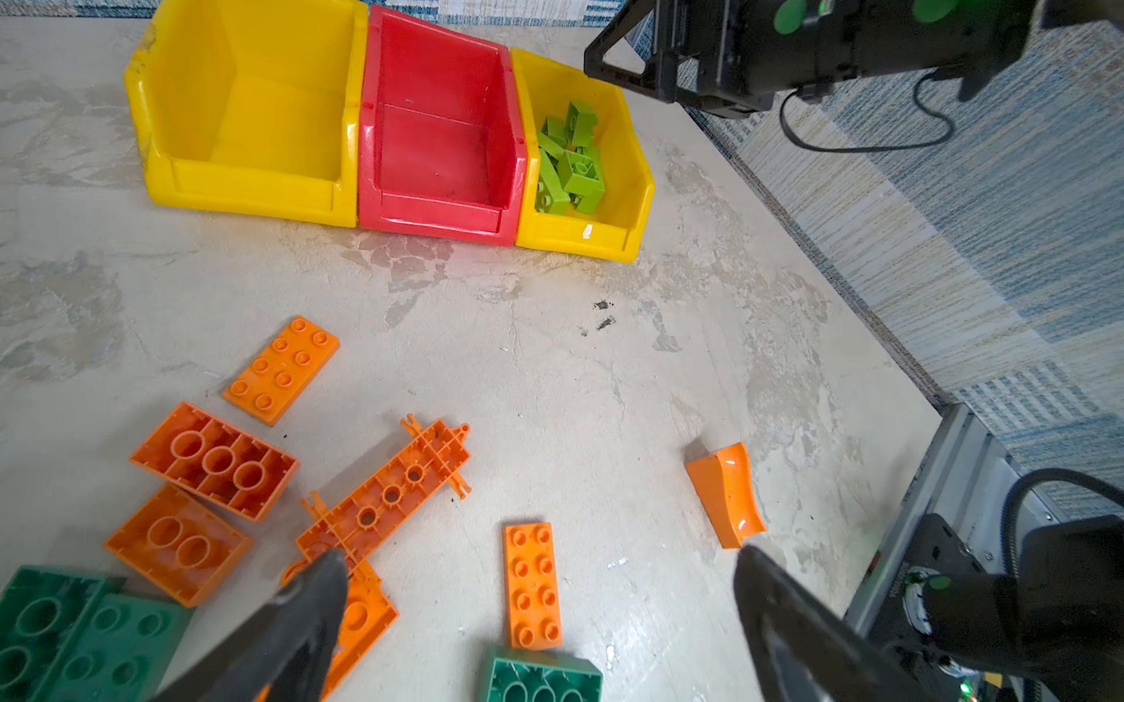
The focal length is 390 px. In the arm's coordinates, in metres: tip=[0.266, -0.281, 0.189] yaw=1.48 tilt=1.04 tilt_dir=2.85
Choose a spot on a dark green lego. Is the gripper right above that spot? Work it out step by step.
Dark green lego: pixel (521, 674)
Where the gripper would land: (441, 581)
Error right in the picture ~ 0.046 m
Error up in the picture ~ -0.043 m
Picture right, in the arm's axes = (cos(yaw), sin(yaw)) = (cos(1.48), sin(1.48)) = (0.091, 0.996)
Picture up, in the arm's axes = (-sin(yaw), cos(yaw)) = (-0.996, 0.091)
Move = error right * picture right + error up * picture up = 0.046 * (0.091, 0.996) + (-0.043) * (-0.996, 0.091) = (0.047, 0.042) m
New position = tip + move = (0.266, -0.281) + (0.047, 0.042) = (0.313, -0.239) m
Distance to move = sqrt(0.047**2 + 0.042**2) = 0.063 m
Lined up (within 0.02 m)? 0.063 >= 0.02, so no
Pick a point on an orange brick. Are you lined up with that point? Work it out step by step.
Orange brick: pixel (290, 361)
Where the gripper would land: (441, 581)
Error right in the picture ~ -0.109 m
Error up in the picture ~ 0.114 m
Picture right, in the arm's axes = (cos(yaw), sin(yaw)) = (cos(1.48), sin(1.48)) = (0.091, 0.996)
Picture up, in the arm's axes = (-sin(yaw), cos(yaw)) = (-0.996, 0.091)
Move = error right * picture right + error up * picture up = -0.109 * (0.091, 0.996) + 0.114 * (-0.996, 0.091) = (-0.123, -0.098) m
New position = tip + move = (0.266, -0.281) + (-0.123, -0.098) = (0.143, -0.379) m
Distance to move = sqrt((-0.123)**2 + (-0.098)**2) = 0.157 m
Lined up (within 0.02 m)? 0.157 >= 0.02, so no
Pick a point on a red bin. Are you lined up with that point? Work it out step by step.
Red bin: pixel (442, 144)
Where the gripper would land: (441, 581)
Error right in the picture ~ -0.040 m
Error up in the picture ~ 0.353 m
Picture right, in the arm's axes = (cos(yaw), sin(yaw)) = (cos(1.48), sin(1.48)) = (0.091, 0.996)
Picture up, in the arm's axes = (-sin(yaw), cos(yaw)) = (-0.996, 0.091)
Move = error right * picture right + error up * picture up = -0.040 * (0.091, 0.996) + 0.353 * (-0.996, 0.091) = (-0.355, -0.008) m
New position = tip + move = (0.266, -0.281) + (-0.355, -0.008) = (-0.089, -0.289) m
Distance to move = sqrt((-0.355)**2 + (-0.008)**2) = 0.355 m
Lined up (within 0.02 m)? 0.355 >= 0.02, so no
